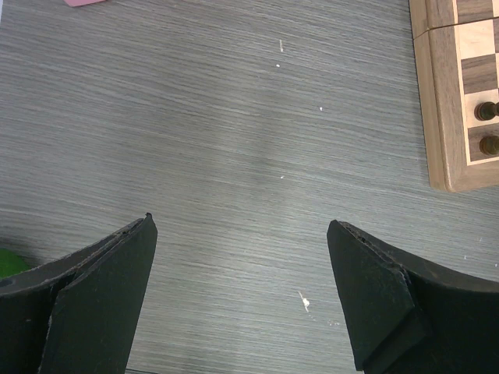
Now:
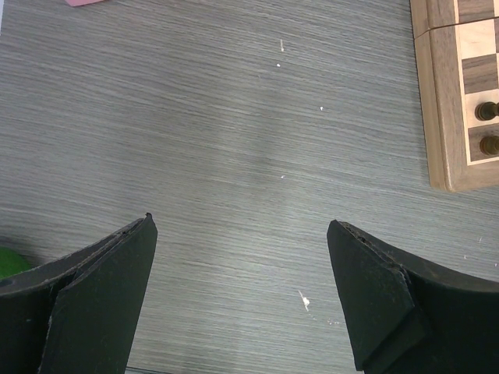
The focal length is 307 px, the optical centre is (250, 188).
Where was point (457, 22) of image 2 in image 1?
[456, 23]
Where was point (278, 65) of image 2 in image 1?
[278, 65]
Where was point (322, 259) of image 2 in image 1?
[322, 260]
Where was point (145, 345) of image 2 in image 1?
[144, 347]
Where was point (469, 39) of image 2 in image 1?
[468, 39]
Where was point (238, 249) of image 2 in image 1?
[237, 250]
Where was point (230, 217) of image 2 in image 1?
[229, 218]
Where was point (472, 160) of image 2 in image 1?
[471, 160]
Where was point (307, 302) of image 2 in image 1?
[307, 303]
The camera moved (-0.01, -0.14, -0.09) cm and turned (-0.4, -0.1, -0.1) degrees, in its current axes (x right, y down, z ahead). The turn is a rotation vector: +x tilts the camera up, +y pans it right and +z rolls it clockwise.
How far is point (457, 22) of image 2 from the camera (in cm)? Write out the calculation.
In image 1: (456, 23)
Lens distortion: small
With the camera's turn undone = (456, 23) rotated by (0.4, 0.1, 0.1) degrees = (458, 20)
Disparity in y = 20 - 22 = -2 px, too small to triangulate
Depth ≈ 25.6 cm
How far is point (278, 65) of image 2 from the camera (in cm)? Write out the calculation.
In image 1: (278, 65)
Lens distortion: small
With the camera's turn undone = (278, 65) rotated by (0.4, 0.1, 0.1) degrees = (279, 63)
Disparity in y = 63 - 65 = -2 px, too small to triangulate
Depth ≈ 27.7 cm
